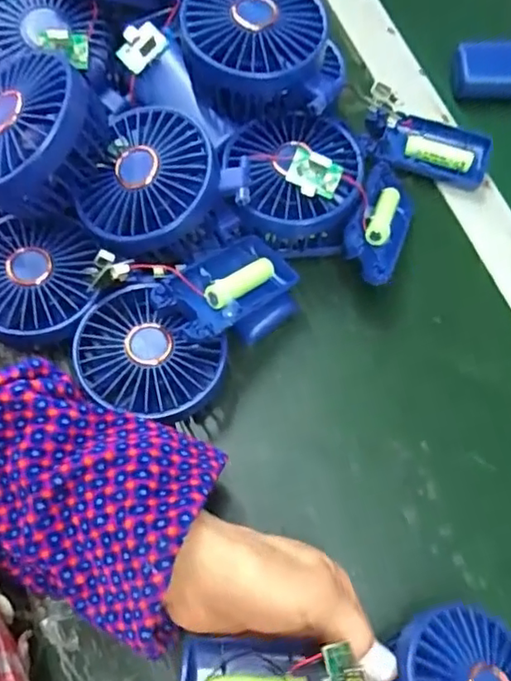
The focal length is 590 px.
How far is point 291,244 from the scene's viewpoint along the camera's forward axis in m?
0.41

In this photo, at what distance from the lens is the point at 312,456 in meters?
0.36

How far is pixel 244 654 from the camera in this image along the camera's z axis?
27.0 cm

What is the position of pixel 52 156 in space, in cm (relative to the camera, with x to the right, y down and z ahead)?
(-10.7, -9.4, 32.8)

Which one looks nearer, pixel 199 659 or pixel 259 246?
pixel 199 659

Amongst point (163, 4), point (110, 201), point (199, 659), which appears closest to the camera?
point (199, 659)

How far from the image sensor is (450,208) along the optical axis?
0.45 metres

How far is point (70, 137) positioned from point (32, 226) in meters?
0.08

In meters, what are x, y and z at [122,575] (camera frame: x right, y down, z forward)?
(-0.058, 0.105, 0.249)

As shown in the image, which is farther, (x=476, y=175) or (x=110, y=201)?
(x=476, y=175)

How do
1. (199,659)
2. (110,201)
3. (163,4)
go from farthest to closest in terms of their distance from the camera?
(163,4), (110,201), (199,659)

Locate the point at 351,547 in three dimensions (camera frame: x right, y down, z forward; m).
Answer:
(0.058, 0.125, 0.338)

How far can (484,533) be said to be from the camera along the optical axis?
338mm

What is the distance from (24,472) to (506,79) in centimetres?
46.5

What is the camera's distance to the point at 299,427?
369mm

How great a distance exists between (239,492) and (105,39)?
1.020 feet

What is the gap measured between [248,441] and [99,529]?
12.8 centimetres

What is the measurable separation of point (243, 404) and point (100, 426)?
110 millimetres

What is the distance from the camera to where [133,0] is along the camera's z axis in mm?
428

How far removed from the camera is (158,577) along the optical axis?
240 millimetres

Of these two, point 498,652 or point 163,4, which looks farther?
point 163,4

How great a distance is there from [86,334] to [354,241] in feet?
0.56

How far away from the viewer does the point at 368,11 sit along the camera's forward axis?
540mm
